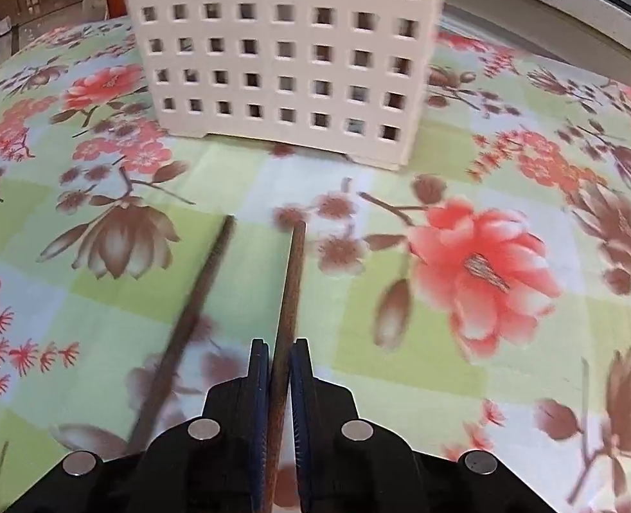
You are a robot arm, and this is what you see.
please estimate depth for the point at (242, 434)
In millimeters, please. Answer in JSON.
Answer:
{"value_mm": 76}
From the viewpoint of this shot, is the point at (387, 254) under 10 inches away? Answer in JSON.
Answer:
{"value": true}
